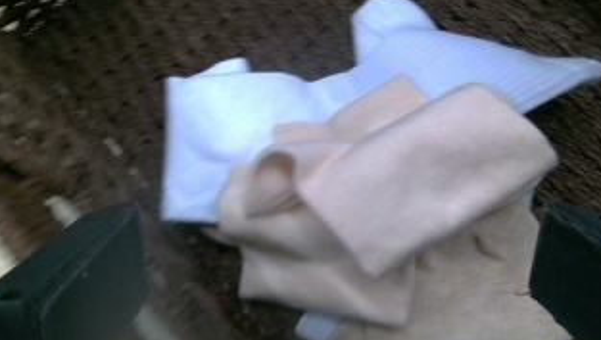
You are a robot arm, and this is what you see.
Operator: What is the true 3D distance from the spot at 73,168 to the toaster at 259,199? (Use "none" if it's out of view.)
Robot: none
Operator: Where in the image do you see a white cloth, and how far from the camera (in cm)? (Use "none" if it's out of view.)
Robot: 277,118, 20.7 centimetres
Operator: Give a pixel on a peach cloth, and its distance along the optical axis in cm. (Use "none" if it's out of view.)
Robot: 411,219, 15.1 centimetres
